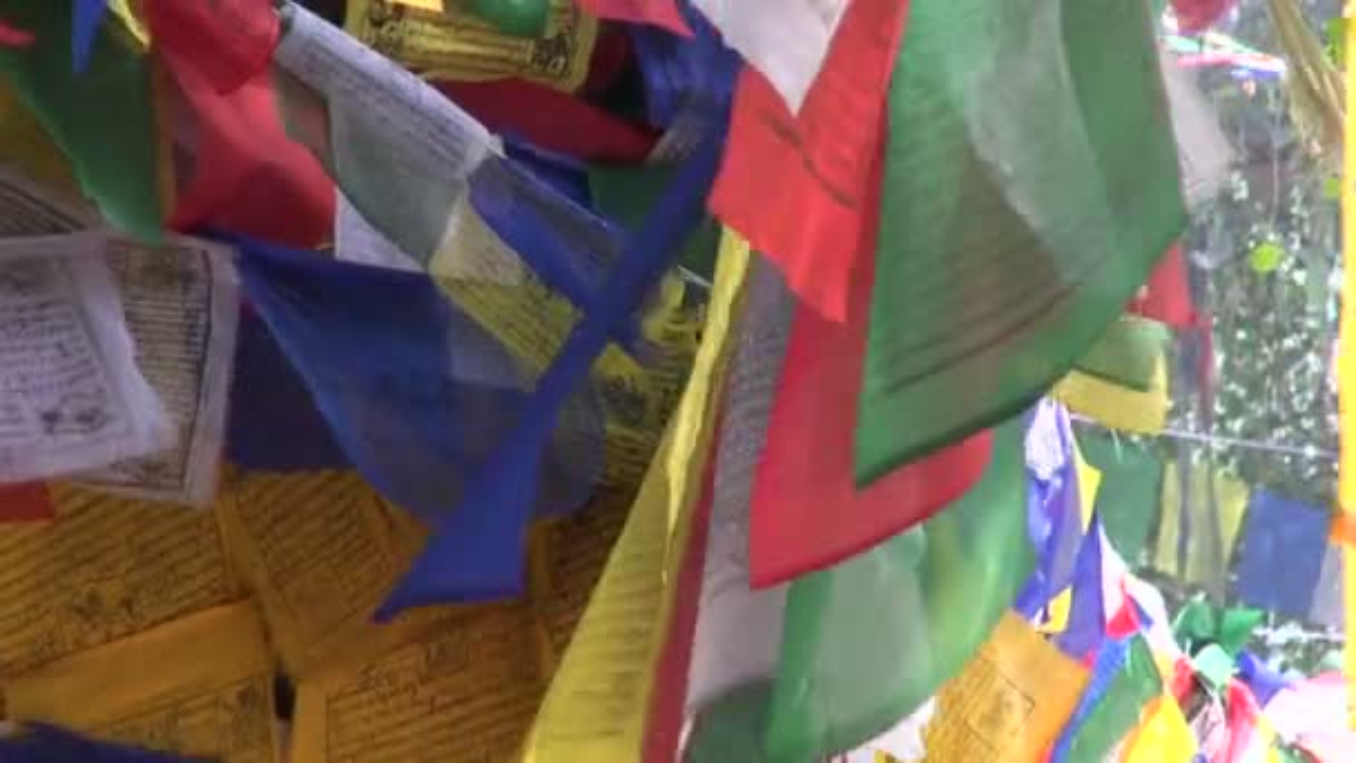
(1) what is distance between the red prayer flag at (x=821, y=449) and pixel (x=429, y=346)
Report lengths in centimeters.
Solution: Estimated: 42.6 cm.
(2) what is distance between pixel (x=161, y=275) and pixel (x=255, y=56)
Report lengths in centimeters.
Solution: Estimated: 20.8 cm.
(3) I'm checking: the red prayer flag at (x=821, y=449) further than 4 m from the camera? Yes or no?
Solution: No.
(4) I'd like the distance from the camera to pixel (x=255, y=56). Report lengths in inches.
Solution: Its depth is about 79.5 in.
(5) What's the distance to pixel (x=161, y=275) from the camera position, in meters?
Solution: Roughly 2.153 m from the viewpoint.
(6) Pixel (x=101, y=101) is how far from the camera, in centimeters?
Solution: 206.2 cm.
